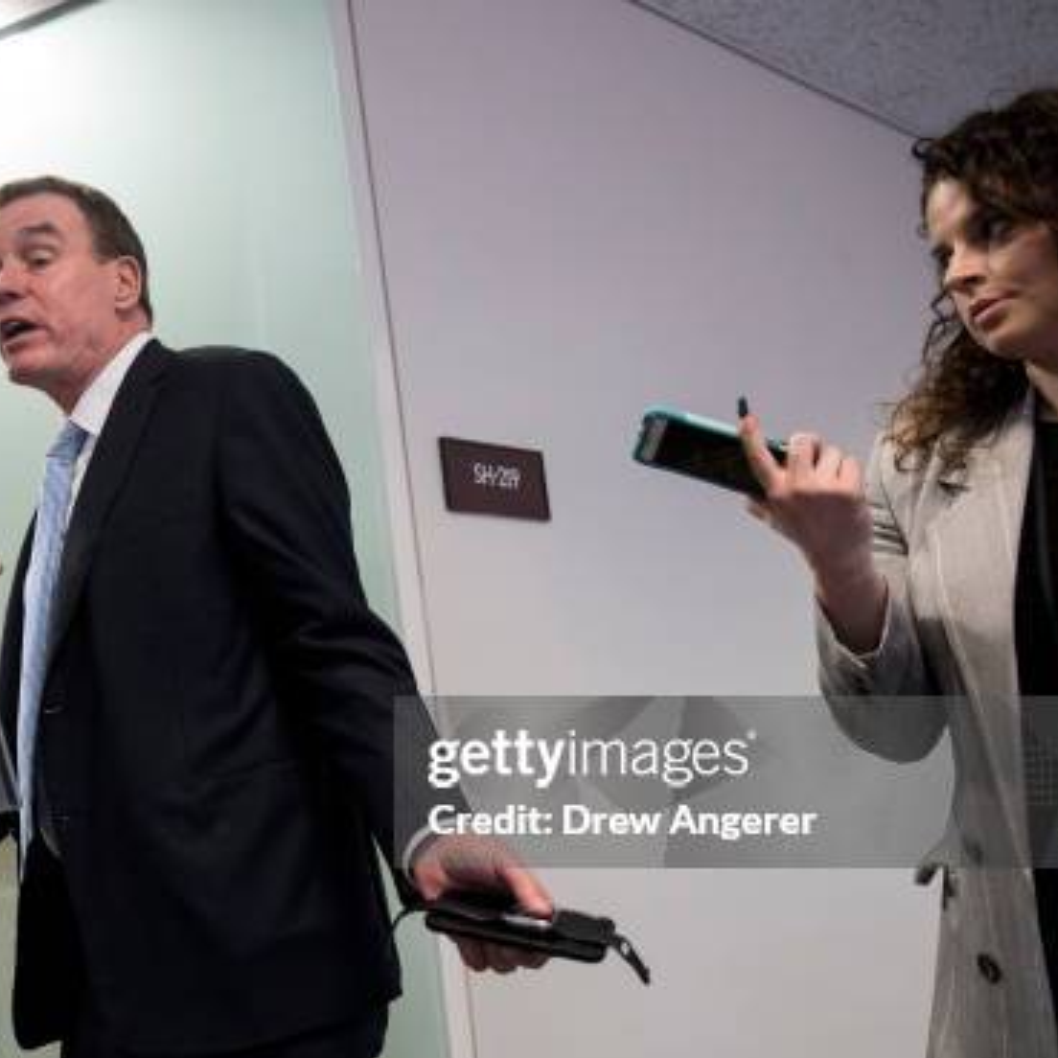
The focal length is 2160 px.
The distance of the black smartphone near (697, 449) from the blue necktie near (41, 605) is about 0.70 meters.
Seen from the camera, the blue necktie near (41, 605) lies at a depth of 2.16 meters.
Looking at pixel (464, 366) and pixel (1004, 447), the one further back is pixel (464, 366).
